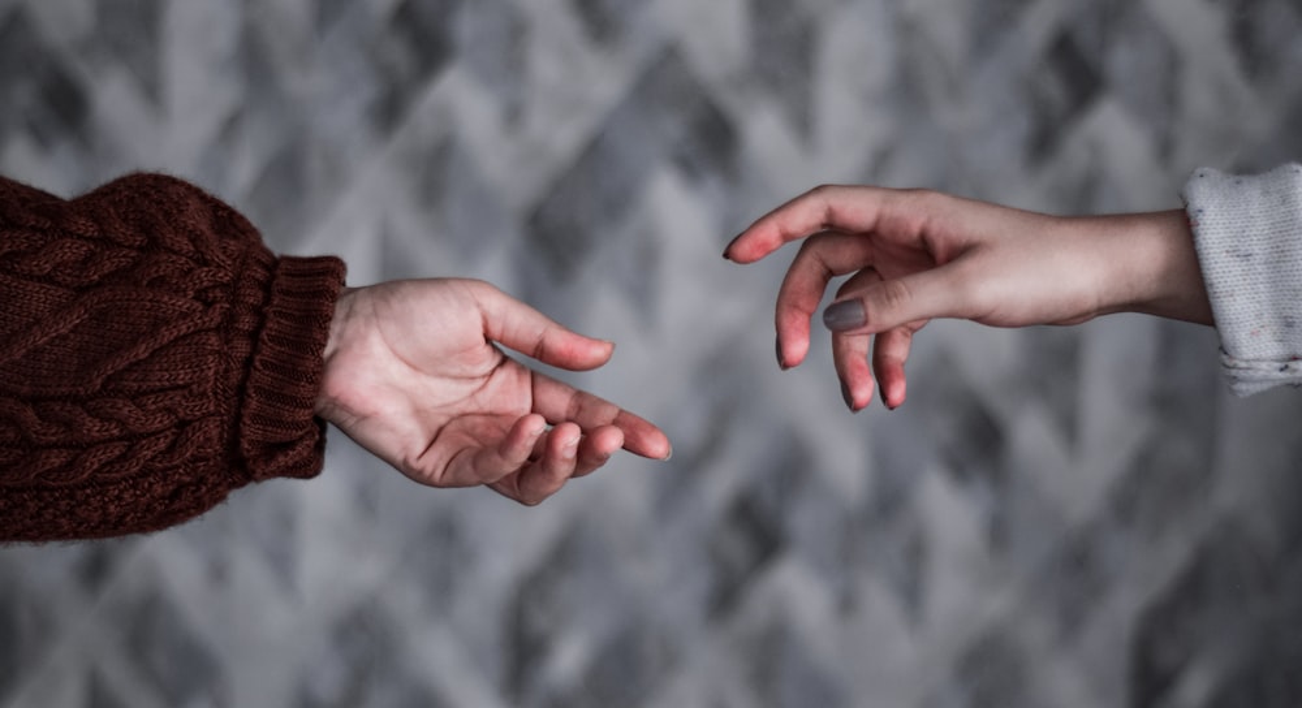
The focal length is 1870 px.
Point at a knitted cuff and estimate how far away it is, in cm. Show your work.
Position in the image: (289, 371)
Edge pixels: (268, 478), (307, 259)
Size in pixels = sqrt((307 - 268)**2 + (478 - 259)**2) = 222 px
True size ~ 9.7 cm
Depth = focal length * true size / size in pixels = 1870 * 9.7 / 222 = 81.7 cm
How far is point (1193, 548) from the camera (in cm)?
107.4
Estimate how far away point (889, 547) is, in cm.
106.7
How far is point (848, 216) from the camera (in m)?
0.87
